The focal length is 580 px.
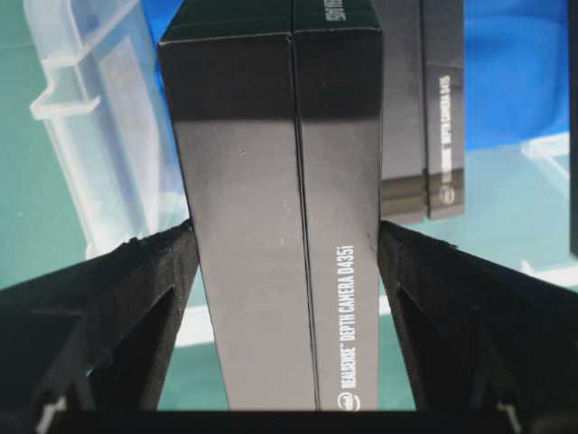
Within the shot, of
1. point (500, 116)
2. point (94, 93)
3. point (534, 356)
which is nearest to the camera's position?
point (534, 356)

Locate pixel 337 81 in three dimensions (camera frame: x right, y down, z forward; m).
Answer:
(0.012, -0.028, 0.134)

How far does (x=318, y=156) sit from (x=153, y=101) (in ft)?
0.71

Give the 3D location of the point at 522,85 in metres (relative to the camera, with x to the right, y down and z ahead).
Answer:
(0.164, -0.079, 0.397)

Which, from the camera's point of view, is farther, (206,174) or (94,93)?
(94,93)

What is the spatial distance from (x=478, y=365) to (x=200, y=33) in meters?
0.09

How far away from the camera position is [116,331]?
10.8cm

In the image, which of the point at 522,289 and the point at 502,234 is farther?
the point at 502,234

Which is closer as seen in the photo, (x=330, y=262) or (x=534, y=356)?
(x=534, y=356)

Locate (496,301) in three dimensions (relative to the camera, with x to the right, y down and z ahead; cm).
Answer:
(3.6, 1.7, 9.6)

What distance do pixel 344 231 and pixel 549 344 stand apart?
0.07 meters

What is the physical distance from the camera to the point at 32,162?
1.329ft

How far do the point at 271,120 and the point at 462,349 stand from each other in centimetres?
7.0

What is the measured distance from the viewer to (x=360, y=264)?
6.36 inches

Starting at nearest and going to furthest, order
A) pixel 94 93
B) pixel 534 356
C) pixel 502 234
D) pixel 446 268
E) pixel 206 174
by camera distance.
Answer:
pixel 534 356
pixel 446 268
pixel 206 174
pixel 94 93
pixel 502 234

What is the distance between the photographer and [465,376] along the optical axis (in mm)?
124

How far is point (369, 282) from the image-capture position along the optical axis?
16.4 centimetres

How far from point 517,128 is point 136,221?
11.08 inches

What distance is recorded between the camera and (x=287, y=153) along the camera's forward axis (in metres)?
0.14

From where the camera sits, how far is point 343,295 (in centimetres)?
16.7

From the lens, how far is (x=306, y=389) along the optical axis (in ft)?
0.61

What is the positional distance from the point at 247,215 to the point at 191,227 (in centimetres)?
1.7

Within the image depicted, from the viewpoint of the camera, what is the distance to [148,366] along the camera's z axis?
0.13 m
